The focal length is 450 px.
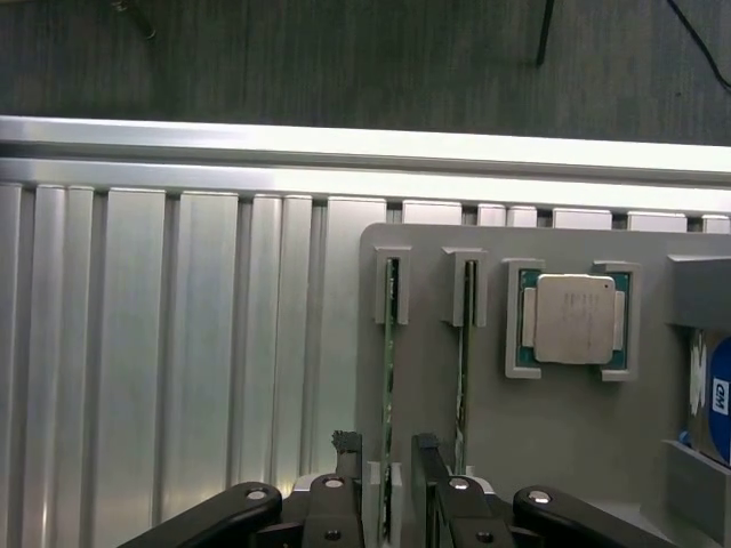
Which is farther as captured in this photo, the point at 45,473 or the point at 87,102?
the point at 87,102

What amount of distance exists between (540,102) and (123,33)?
101.9cm

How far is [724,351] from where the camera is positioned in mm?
201

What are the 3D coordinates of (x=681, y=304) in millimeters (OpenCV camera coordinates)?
(157, 12, 221)

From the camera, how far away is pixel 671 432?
0.229 metres

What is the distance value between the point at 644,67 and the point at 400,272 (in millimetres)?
1213

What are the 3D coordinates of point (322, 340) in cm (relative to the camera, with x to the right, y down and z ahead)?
(-2.2, 3.2, 23.6)

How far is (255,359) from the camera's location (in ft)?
0.781

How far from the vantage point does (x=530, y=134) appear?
107.7 cm

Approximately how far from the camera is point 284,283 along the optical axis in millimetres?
238

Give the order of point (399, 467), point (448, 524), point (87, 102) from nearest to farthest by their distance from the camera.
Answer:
point (448, 524)
point (399, 467)
point (87, 102)

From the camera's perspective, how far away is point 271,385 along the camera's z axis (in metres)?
0.238

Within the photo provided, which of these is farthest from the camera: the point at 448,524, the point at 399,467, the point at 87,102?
the point at 87,102

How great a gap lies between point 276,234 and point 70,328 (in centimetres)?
12.3

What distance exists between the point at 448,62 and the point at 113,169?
1.013 meters

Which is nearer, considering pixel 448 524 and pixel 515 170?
pixel 448 524

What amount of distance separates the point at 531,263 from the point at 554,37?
1105 mm

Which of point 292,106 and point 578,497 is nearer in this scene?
point 578,497

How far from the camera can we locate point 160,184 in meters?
0.238

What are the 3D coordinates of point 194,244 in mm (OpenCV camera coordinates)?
(-90, -18, 238)

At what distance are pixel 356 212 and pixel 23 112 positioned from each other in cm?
122.1

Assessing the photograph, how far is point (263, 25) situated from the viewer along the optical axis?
3.521ft

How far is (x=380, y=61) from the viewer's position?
1.073m
